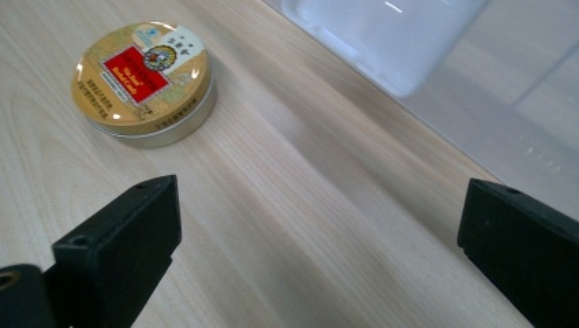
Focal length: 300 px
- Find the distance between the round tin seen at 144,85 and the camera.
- 5.8in
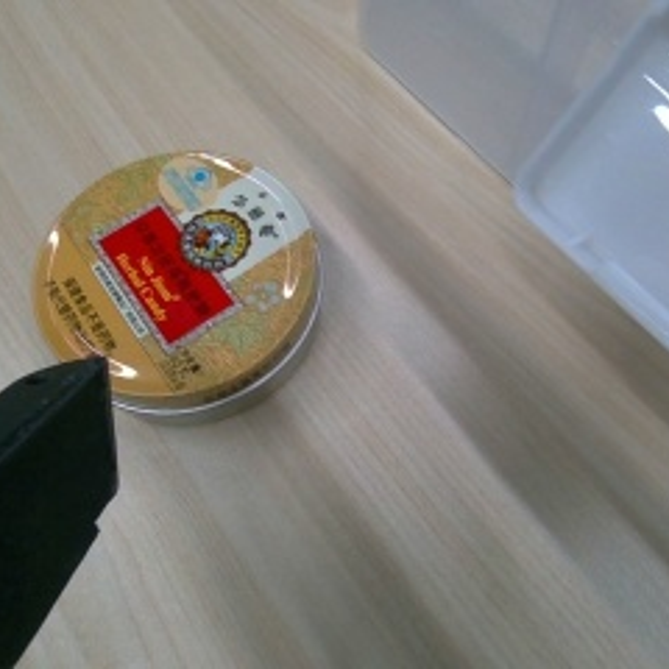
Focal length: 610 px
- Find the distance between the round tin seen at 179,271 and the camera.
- 5.8in
